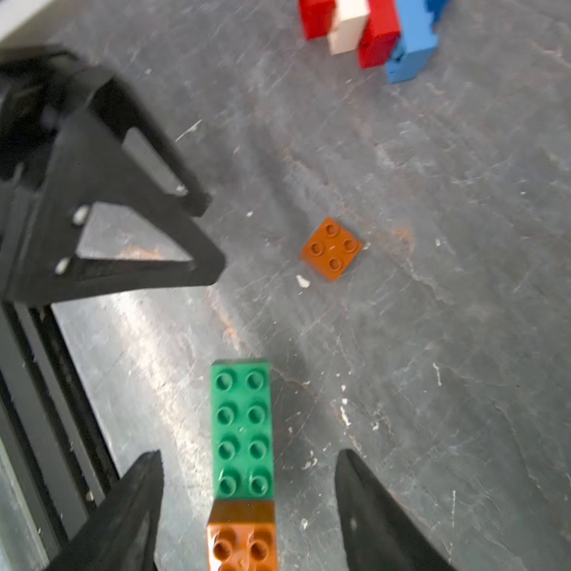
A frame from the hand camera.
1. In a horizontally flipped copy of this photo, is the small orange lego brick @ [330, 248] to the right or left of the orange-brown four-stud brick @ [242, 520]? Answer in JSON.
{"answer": "left"}
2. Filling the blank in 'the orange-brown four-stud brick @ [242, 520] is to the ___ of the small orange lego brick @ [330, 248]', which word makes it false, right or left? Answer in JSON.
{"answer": "right"}
